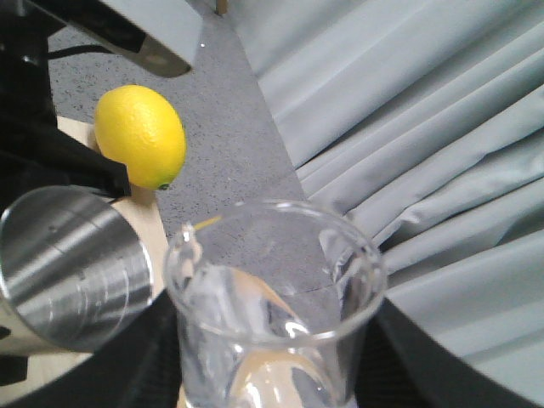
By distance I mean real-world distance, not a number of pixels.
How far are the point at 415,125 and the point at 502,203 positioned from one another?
0.152m

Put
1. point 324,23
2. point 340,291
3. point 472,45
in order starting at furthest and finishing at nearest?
point 324,23 → point 472,45 → point 340,291

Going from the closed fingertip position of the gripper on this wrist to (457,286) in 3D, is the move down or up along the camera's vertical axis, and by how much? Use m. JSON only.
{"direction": "down", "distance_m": 0.083}

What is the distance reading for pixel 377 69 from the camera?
62.0 centimetres

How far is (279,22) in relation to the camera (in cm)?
73.2

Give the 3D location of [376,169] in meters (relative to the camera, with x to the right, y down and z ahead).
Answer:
(0.146, -0.037, 0.601)

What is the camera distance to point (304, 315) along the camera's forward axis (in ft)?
0.423

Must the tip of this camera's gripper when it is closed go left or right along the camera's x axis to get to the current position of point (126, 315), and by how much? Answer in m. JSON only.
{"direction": "left", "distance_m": 0.053}

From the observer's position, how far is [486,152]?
513 mm

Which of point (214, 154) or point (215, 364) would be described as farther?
point (214, 154)

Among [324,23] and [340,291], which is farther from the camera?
[324,23]

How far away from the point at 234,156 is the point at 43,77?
1.274 ft

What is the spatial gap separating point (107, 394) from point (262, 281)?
7.2cm

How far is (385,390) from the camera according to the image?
8.6cm

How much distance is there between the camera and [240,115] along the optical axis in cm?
62.6

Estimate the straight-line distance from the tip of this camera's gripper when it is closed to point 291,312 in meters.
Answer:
0.015

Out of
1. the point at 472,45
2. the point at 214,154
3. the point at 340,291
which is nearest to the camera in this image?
the point at 340,291

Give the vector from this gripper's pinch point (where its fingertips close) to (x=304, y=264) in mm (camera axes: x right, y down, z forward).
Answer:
(9, -10, 15)

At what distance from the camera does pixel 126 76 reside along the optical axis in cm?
44.8

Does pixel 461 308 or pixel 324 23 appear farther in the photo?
pixel 324 23

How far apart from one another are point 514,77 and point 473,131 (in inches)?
3.01

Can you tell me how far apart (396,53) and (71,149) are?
53.1 cm

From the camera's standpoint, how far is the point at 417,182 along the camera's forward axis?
560 millimetres

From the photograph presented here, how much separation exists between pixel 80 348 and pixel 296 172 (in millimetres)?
578

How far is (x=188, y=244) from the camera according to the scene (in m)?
0.112

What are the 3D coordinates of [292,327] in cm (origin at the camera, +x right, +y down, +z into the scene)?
(0.5, 4.0, 12.6)

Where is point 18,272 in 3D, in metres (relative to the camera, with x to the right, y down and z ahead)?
(-0.082, 0.025, 0.134)
